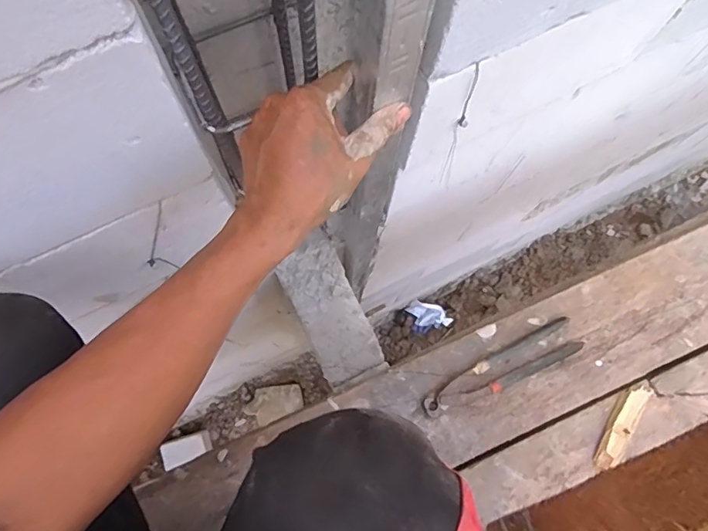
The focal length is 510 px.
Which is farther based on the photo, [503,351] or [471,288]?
[471,288]

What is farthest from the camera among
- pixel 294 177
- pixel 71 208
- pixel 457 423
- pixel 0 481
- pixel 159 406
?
pixel 457 423

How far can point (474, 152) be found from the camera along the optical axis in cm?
75.0

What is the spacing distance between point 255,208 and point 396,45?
0.139 metres

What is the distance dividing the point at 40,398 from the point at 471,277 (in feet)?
7.207

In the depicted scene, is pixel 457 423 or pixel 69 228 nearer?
pixel 69 228

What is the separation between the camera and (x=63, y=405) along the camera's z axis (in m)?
0.279

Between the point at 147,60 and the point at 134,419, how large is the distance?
210 mm

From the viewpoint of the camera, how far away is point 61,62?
25.5cm

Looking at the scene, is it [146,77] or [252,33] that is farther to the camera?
[252,33]

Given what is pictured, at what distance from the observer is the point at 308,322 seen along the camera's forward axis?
0.807 meters

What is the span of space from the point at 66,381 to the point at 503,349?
1.702ft

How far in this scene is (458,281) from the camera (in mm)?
2349

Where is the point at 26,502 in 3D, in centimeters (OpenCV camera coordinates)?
(-17.5, 12.7, 26.4)

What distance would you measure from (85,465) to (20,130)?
197 mm

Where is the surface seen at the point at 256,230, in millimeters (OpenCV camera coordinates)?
(-66, -24, 343)

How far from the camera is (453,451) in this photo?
2.090 feet

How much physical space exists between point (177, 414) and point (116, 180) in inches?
7.18

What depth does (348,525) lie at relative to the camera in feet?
0.746

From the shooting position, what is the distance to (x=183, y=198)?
18.30 inches

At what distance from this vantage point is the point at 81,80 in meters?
0.274

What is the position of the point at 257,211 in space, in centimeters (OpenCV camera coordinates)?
(-6.7, -3.7, 34.9)

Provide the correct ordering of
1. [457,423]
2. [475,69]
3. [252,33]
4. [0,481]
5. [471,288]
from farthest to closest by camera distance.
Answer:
1. [471,288]
2. [457,423]
3. [475,69]
4. [252,33]
5. [0,481]
